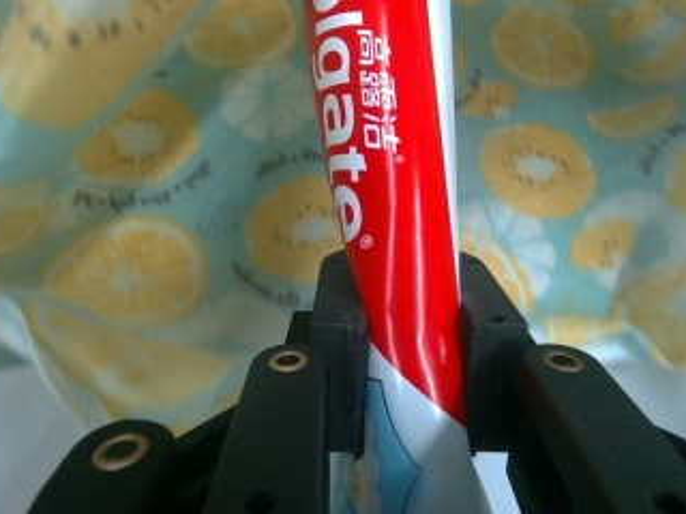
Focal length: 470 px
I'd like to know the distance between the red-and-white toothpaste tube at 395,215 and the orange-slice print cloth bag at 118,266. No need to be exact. 12 centimeters
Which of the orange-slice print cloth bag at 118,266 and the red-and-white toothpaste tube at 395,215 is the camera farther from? The orange-slice print cloth bag
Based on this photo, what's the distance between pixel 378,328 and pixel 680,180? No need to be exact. 17 centimeters
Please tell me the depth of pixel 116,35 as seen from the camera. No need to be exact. 19 centimeters
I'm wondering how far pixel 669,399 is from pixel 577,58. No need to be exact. 15 centimeters
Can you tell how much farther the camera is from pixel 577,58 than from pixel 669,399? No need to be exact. 5 centimeters
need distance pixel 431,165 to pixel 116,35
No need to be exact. 17 centimeters
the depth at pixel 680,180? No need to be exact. 18 centimeters
